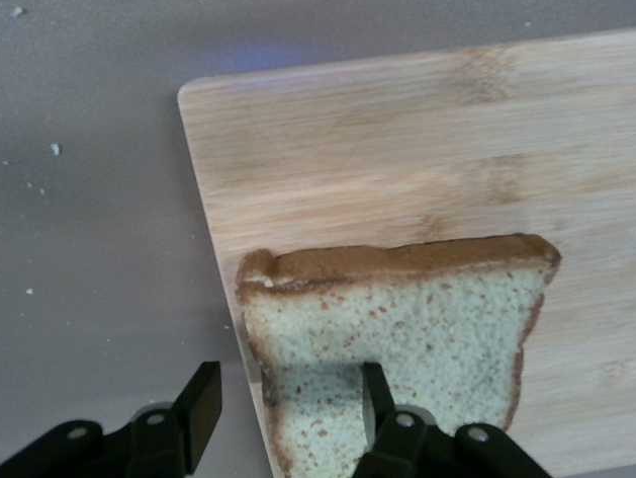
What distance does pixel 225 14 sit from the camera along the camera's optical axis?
12.4cm

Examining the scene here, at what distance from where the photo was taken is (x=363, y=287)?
13.8 centimetres

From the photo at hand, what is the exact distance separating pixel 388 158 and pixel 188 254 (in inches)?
3.42

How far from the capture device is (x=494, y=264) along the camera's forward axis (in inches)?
5.44

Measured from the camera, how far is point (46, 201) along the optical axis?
143 millimetres

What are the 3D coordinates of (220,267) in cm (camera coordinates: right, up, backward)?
(-3.7, -1.1, -14.9)

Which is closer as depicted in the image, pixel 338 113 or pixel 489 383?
pixel 338 113

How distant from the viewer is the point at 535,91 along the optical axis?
0.429 feet

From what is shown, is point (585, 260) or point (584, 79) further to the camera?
point (585, 260)

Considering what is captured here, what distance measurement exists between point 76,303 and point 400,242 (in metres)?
0.136

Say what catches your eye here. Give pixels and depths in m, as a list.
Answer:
- wooden cutting board [399,147]: 0.135 m

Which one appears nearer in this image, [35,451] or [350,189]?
[35,451]

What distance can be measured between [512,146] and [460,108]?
25 millimetres

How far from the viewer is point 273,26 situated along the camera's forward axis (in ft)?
0.414

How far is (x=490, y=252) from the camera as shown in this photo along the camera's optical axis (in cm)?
14.3

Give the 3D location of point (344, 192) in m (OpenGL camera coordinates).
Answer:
(0.009, 0.016, -0.140)

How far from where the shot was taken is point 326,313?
142mm

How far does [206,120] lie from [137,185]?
0.041 m
